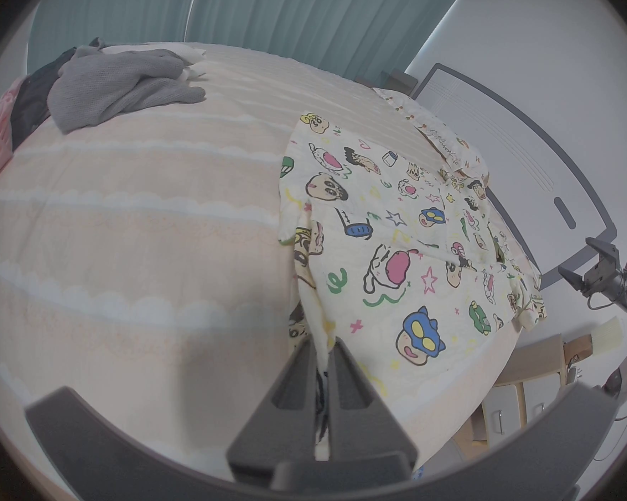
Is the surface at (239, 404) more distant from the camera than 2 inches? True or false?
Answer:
true
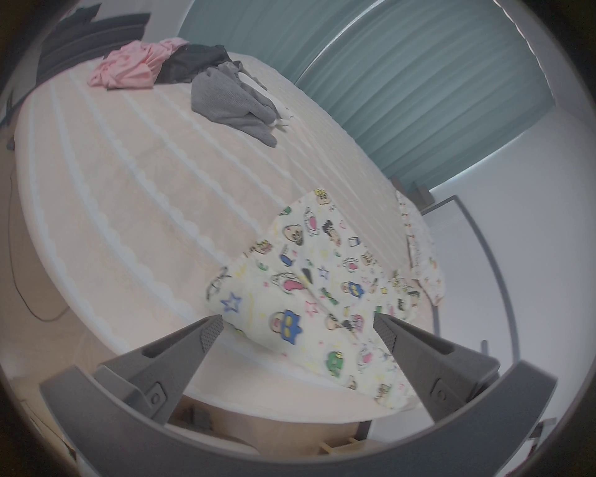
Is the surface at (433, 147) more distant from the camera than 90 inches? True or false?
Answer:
false
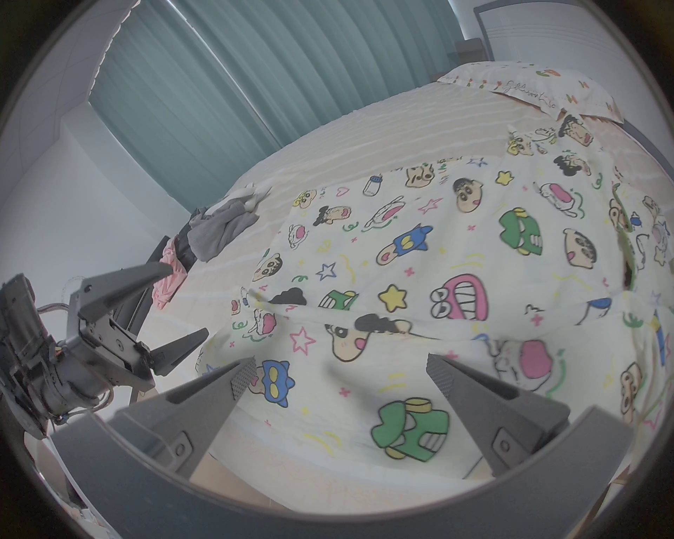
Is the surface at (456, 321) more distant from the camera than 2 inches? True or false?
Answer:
true
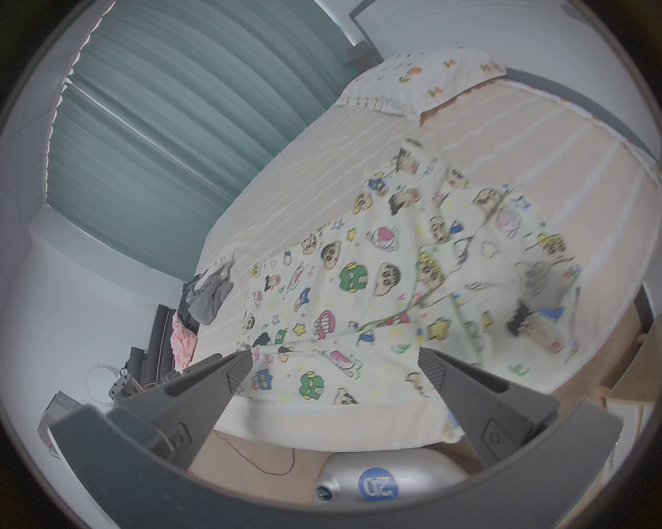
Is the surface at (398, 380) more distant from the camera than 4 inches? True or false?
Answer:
true
